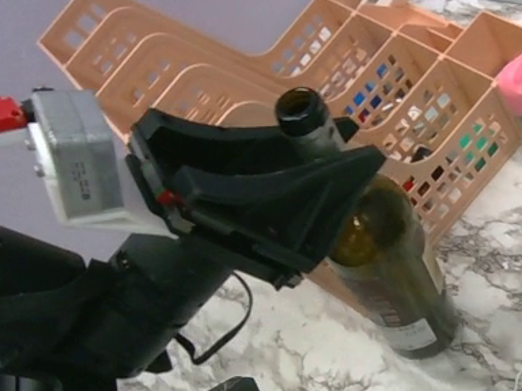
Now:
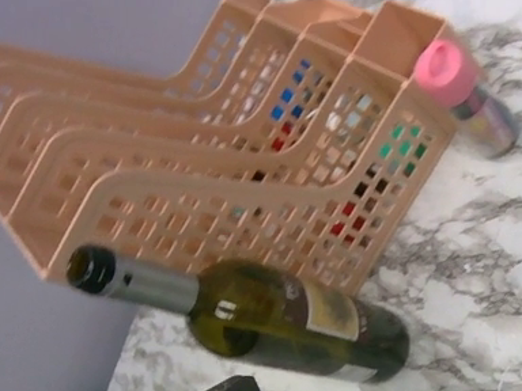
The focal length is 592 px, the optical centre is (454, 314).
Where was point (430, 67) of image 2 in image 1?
[515, 75]
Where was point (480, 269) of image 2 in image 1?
[517, 268]
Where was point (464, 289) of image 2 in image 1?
[499, 284]
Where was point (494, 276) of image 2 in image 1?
out of view
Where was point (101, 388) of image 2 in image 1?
hidden
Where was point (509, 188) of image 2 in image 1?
out of view
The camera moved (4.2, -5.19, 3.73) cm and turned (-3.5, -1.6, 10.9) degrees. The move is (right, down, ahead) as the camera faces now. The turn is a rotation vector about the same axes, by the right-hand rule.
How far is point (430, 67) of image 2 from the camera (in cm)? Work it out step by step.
Same point in image 1: (515, 75)
Lens distortion: small
Without the rotation = (515, 75) rotated by (3.5, 1.6, -10.9) degrees = (482, 22)
Shift in x = 482 - 430 = 52 px
Pixels from centre = 482 - 454 = 28 px
Depth = (focal length · move right - pixels from centre · move ahead) / shift = (592 · 4.2 - 28 · 3.73) / 52 = (2486.4 - 104.44) / 52 = 2381.96 / 52 = 45.8 cm
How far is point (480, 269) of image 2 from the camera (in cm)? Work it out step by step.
Same point in image 1: (517, 268)
Lens distortion: small
Without the rotation = (517, 268) rotated by (3.5, 1.6, -10.9) degrees = (521, 219)
Shift in y = 219 - 269 = -50 px
Pixels from centre = 219 - 314 = -95 px
Depth = (focal length · move down - pixels from centre · move ahead) / shift = (592 · (-5.19) - (-95) · 3.73) / (-50) = (-3072.48 - (-354.35)) / (-50) = -2718.13 / (-50) = 54.4 cm
